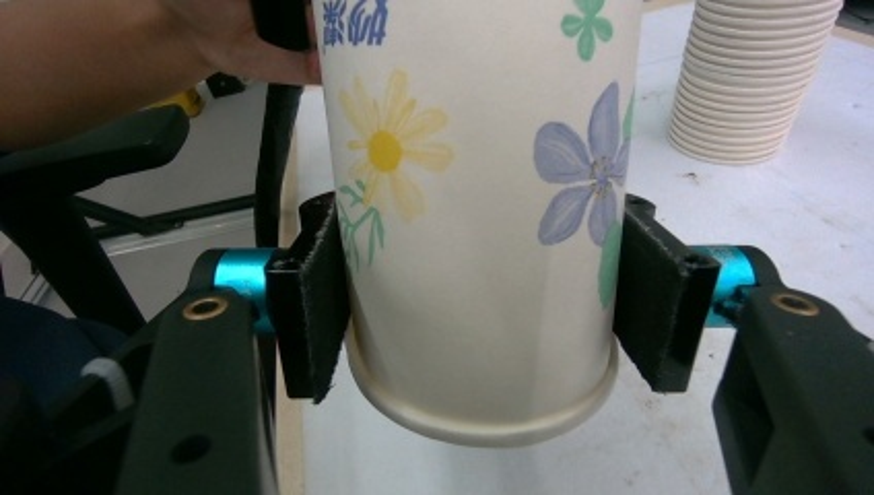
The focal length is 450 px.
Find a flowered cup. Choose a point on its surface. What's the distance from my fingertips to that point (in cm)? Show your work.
Where the fingertips would meet: pixel (471, 273), depth ≈ 11.2 cm
Flowered cup: pixel (481, 87), depth ≈ 6.7 cm
Ahead = object depth − fingertip depth = 6.7 − 11.2 = -4.5 cm
Right of the fingertips ≈ -0.2 cm
Down from the fingertips ≈ -3.0 cm
Straight-line distance = √(ahead² + right² + down²) = √((-4.5)² + (-0.2)² + (-3.0)²) = 5.4 cm
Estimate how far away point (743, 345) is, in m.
0.071
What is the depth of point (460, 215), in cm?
7.3
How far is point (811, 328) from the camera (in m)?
0.063
